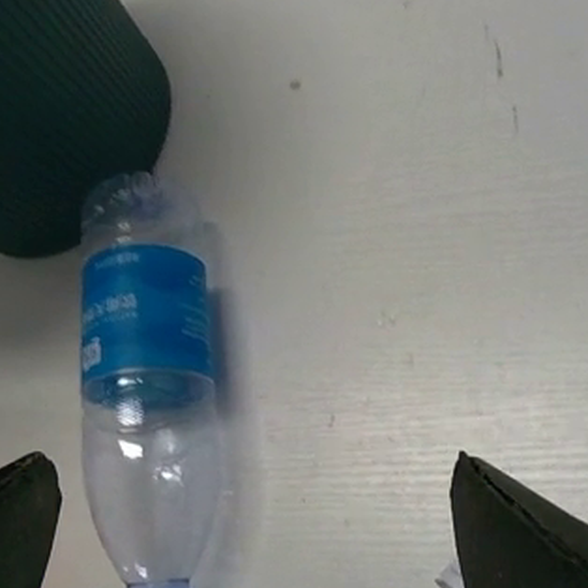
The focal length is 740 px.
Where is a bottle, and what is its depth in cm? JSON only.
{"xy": [148, 412], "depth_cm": 33.6}
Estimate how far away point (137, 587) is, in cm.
32.1
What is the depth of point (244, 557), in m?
0.347
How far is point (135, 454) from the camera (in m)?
0.335
